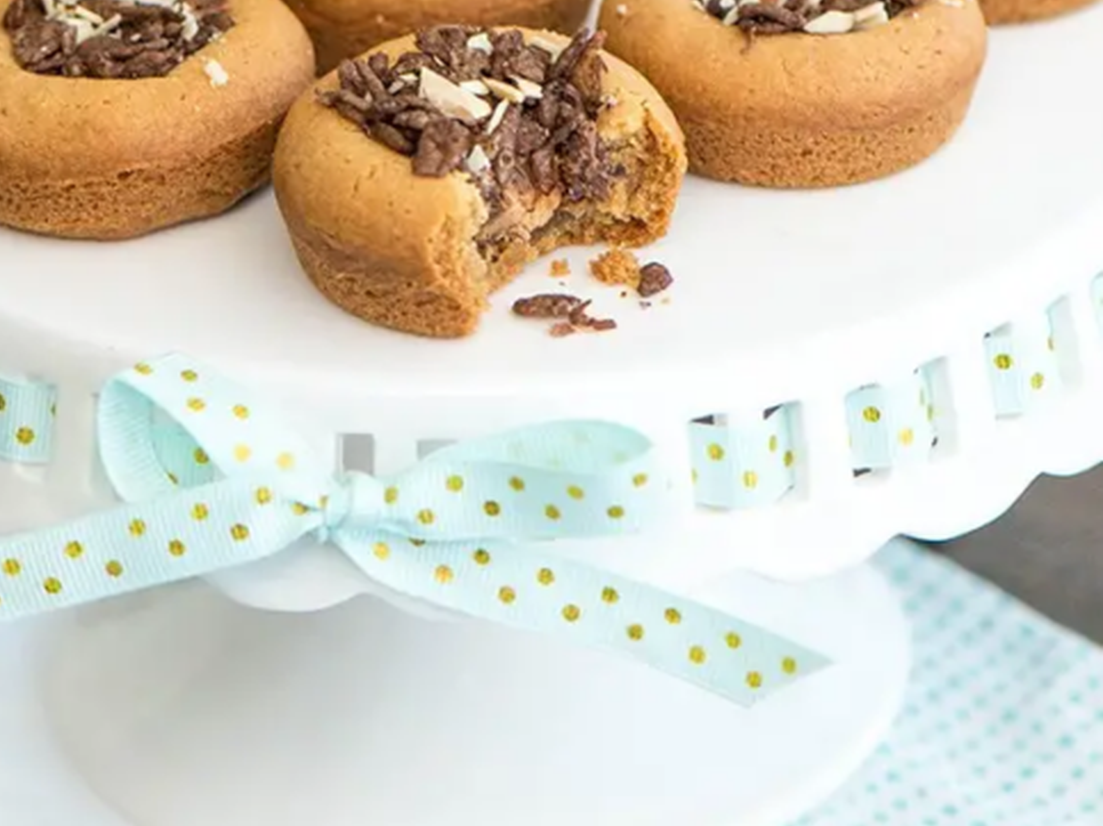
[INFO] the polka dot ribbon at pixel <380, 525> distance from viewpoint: 75 centimeters
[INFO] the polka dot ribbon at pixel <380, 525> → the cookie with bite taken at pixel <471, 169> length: 5 centimeters
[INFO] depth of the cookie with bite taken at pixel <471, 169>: 75 centimeters
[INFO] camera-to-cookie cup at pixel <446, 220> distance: 74 centimeters
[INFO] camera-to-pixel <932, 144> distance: 78 centimeters
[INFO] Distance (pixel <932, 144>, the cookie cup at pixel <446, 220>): 9 centimeters
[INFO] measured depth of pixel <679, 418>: 74 centimeters
